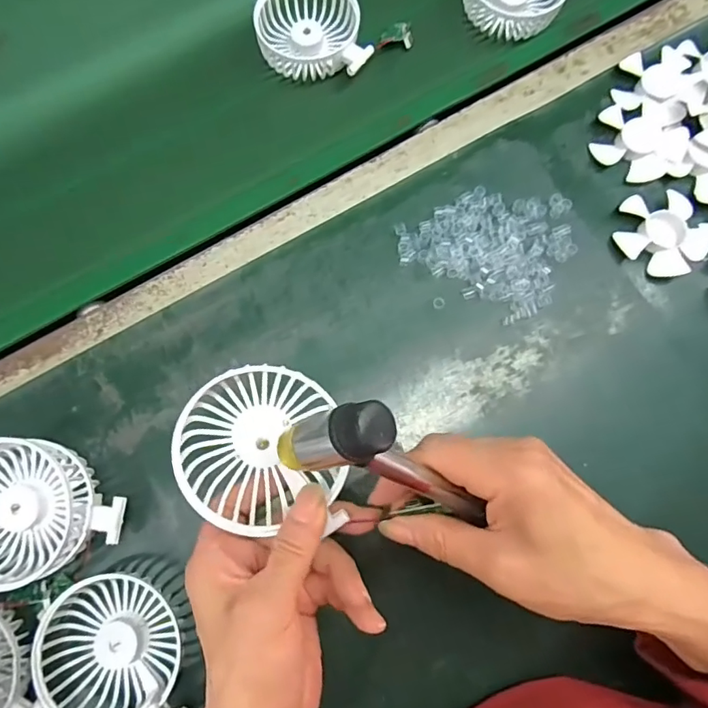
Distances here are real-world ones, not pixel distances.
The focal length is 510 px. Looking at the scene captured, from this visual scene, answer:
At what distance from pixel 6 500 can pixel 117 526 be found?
71mm

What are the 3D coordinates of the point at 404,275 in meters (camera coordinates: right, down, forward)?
(0.037, -0.061, 0.406)

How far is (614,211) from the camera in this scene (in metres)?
0.432

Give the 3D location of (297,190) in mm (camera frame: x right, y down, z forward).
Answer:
(-49, -137, 431)

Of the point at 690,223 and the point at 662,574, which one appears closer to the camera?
the point at 662,574

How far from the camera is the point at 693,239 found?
42.8 cm

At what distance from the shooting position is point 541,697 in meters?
0.312

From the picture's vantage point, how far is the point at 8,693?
28.5 cm

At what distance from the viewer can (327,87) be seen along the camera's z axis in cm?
46.2

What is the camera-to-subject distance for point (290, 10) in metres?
0.453

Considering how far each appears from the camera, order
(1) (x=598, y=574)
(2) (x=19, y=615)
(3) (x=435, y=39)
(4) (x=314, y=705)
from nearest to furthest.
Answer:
(1) (x=598, y=574) → (4) (x=314, y=705) → (2) (x=19, y=615) → (3) (x=435, y=39)

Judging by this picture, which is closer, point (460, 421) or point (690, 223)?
point (460, 421)

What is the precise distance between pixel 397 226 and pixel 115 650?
35.6 cm

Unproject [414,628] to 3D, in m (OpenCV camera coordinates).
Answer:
(0.039, 0.184, 0.342)

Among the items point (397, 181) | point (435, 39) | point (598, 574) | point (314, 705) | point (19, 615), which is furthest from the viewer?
point (435, 39)

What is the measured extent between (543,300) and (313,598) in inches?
10.71

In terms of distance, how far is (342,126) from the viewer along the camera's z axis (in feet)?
1.478

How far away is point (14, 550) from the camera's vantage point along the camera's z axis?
11.99 inches

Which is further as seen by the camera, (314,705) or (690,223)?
(690,223)

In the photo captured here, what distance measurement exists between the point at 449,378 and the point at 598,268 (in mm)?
149

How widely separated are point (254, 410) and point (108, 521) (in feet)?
0.442

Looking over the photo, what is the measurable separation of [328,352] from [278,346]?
3.8 cm

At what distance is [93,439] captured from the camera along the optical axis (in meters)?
0.353
